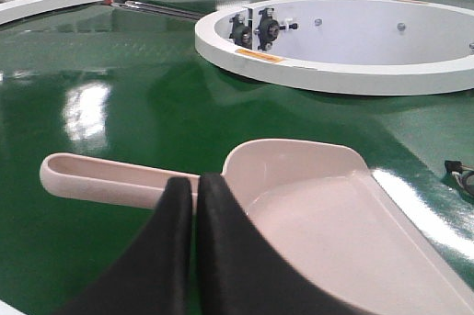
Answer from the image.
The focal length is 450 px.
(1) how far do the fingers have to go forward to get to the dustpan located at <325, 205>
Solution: 235 millimetres
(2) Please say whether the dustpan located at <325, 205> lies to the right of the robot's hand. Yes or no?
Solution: Yes
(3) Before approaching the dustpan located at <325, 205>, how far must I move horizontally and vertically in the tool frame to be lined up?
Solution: Right 121 millimetres, down 167 millimetres
